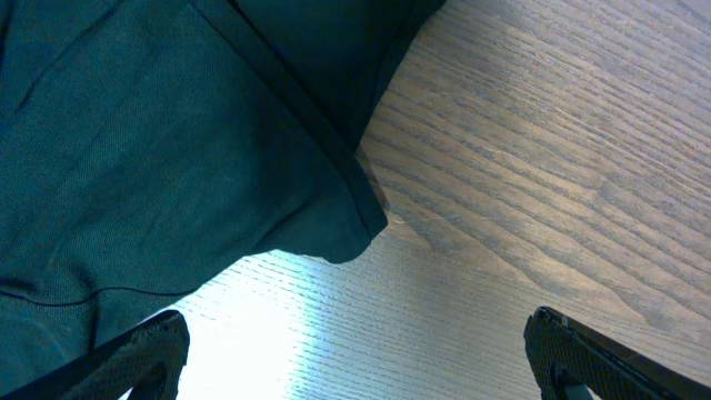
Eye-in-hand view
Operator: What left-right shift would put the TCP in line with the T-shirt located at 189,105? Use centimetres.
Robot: Left by 8.4 cm.
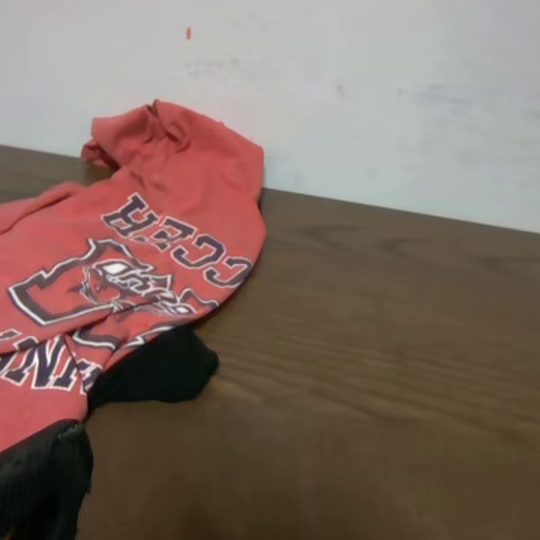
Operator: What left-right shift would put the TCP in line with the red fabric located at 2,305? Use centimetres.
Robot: Left by 20.6 cm.
